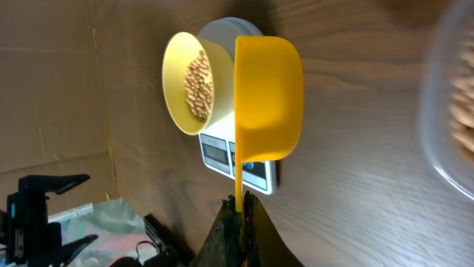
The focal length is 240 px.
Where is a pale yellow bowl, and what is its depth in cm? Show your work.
Location: (187, 44)
Edge pixels: (197, 37), (197, 133)
Size in pixels = 133 - 37 = 96 px
True size ≈ 10.8 cm
Distance = focal length · true size / size in pixels = 240 · 10.8 / 96 = 27.0 cm
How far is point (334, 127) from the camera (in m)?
0.241
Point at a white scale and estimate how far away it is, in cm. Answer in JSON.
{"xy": [221, 32], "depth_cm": 28.9}
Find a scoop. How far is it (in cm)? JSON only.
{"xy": [269, 87], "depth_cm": 9.6}
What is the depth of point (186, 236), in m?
0.561
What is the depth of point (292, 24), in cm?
25.8
